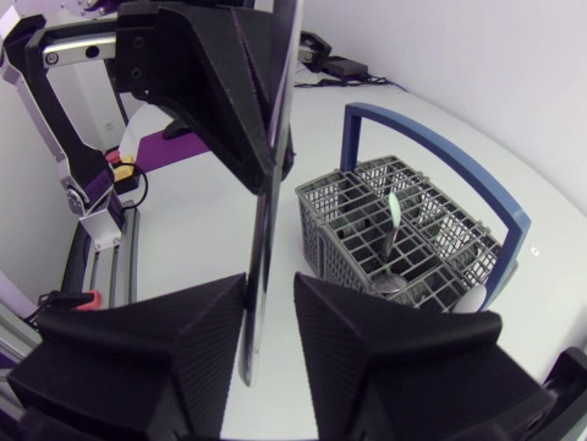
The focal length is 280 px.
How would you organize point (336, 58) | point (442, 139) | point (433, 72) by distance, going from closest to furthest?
point (442, 139) → point (433, 72) → point (336, 58)

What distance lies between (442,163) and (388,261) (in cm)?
41.5

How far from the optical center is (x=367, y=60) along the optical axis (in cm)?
99.6

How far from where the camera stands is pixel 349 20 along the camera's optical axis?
0.959 metres

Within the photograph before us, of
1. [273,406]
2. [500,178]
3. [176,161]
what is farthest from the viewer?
[176,161]

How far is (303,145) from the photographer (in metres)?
0.622

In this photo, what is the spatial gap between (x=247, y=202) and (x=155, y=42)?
0.411 meters

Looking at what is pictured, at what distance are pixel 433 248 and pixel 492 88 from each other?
24.61 inches

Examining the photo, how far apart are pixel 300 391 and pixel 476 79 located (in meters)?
0.817

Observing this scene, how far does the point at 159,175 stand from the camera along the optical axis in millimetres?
591

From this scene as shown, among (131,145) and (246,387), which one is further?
(131,145)

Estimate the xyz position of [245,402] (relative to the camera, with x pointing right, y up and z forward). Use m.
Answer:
(-0.048, -0.198, 0.252)

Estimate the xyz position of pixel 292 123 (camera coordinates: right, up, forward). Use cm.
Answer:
(0.1, 26.0, 71.5)

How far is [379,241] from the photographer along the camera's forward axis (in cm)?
24.8

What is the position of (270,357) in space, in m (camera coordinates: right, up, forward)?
(-0.024, -0.157, 0.292)

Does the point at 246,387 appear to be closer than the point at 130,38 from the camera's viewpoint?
No

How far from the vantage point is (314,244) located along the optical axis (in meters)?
0.331

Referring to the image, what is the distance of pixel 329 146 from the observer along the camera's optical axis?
611 millimetres

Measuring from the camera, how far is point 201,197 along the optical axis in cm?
51.5

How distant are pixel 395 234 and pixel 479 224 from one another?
0.115 meters

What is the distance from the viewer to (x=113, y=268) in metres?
0.352

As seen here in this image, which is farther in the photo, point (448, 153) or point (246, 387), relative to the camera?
point (246, 387)

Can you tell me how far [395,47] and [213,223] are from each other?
87.6 centimetres
